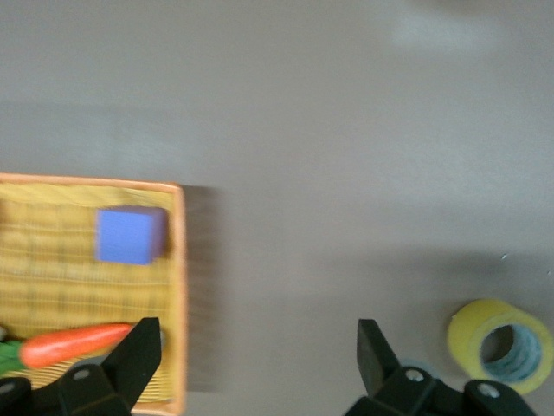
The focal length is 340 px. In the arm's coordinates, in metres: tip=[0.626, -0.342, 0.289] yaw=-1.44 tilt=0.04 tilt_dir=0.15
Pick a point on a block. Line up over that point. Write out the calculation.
Block: at (132, 233)
Where the gripper would land: (272, 246)
Error right in the image ≈ -0.161 m
Error up in the image ≈ 0.028 m
Image right, in the arm's axes = (cos(yaw), sin(yaw)) = (cos(-1.44), sin(-1.44)) = (0.130, -0.991)
Image up, in the arm's axes = (-sin(yaw), cos(yaw)) = (0.991, 0.130)
Move = error right × image right + error up × image up = -0.161 × (0.130, -0.991) + 0.028 × (0.991, 0.130) = (0.007, 0.163) m
Goal = tip + move = (0.626, -0.342) + (0.007, 0.163) = (0.633, -0.179) m
Distance to move = √(0.007² + 0.163²) = 0.163 m
Lined up already (within 0.02 m)? 0.163 ≥ 0.02, so no
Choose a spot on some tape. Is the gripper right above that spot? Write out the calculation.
Tape: at (524, 368)
Where the gripper would land: (272, 246)
Error right in the image ≈ 0.317 m
Error up in the image ≈ -0.155 m
Image right, in the arm's axes = (cos(yaw), sin(yaw)) = (cos(-1.44), sin(-1.44)) = (0.130, -0.991)
Image up, in the arm's axes = (-sin(yaw), cos(yaw)) = (0.991, 0.130)
Move = error right × image right + error up × image up = 0.317 × (0.130, -0.991) + (-0.155) × (0.991, 0.130) = (-0.112, -0.334) m
Goal = tip + move = (0.626, -0.342) + (-0.112, -0.334) = (0.514, -0.676) m
Distance to move = √((-0.112)² + (-0.334)²) = 0.352 m
Lined up (within 0.02 m)? 0.352 ≥ 0.02, so no
